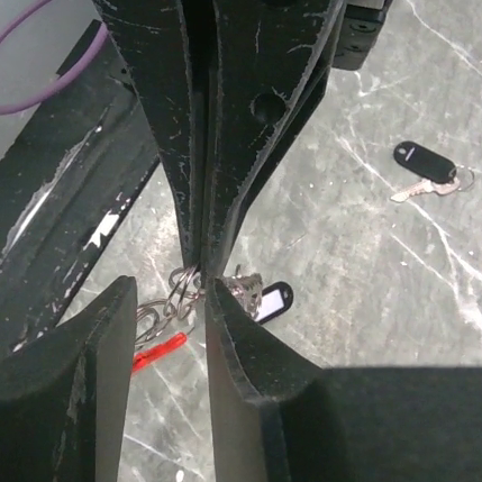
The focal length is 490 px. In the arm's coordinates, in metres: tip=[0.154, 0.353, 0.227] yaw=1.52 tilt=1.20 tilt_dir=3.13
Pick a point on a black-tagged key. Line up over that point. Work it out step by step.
Black-tagged key: at (417, 158)
Where the gripper would land: (205, 351)
Offset right in the picture ~ 0.169 m
Offset up in the picture ~ 0.147 m
Picture right, in the arm's axes = (cos(yaw), sin(yaw)) = (cos(1.52), sin(1.52)) = (0.051, 0.999)
Picture up, in the arm's axes = (-sin(yaw), cos(yaw)) = (-0.999, 0.051)
Move = offset right * picture right + offset up * picture up = 0.169 * (0.051, 0.999) + 0.147 * (-0.999, 0.051) = (-0.138, 0.176) m
New position = tip + move = (0.154, 0.353) + (-0.138, 0.176) = (0.016, 0.529) m
Length of the move = sqrt((-0.138)**2 + 0.176**2) = 0.224 m
Lined up already (within 0.02 m)? 0.224 >= 0.02, so no
